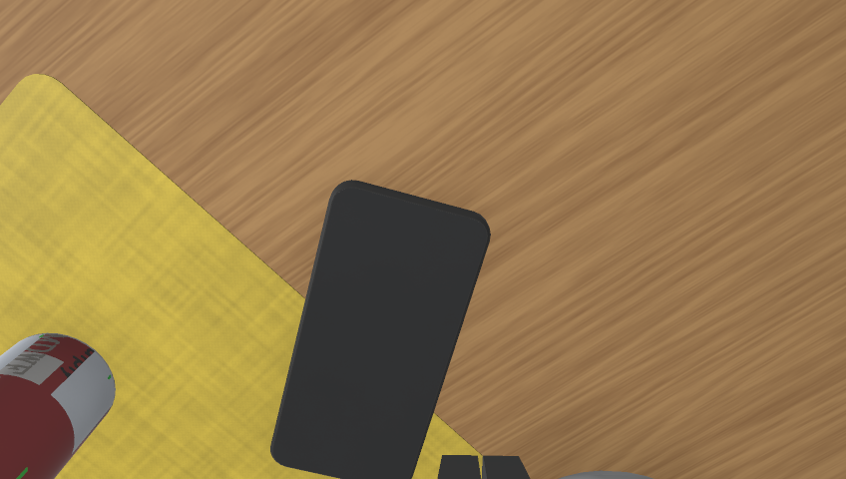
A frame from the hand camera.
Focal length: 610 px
1. What's the straight-line gap from fingertip to the phone in inches? Roughly is fine. Format: JSON
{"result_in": 7}
2. The point at x=770, y=153: how far in front of the fingers, along the direction the hand points in inches? Roughly is fine. Format: JSON
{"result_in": 7}
3. Ignoring left-right and up-down, how far ahead of the fingers along the tool axis is the point at x=5, y=357 in inches? Roughly is fine. Format: JSON
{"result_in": 5}
4. How far is it from the fingertips to the point at x=732, y=339 in inches? Roughly is fine. Format: JSON
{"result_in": 9}
5. How far sideways must you move the gripper to be aligned with the point at x=770, y=153 in inches? Roughly is fine. Format: JSON Count left as positive.
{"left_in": -6}
6. Left or right: where is the point at x=5, y=357 relative to the jaws? Format: JSON
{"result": "left"}
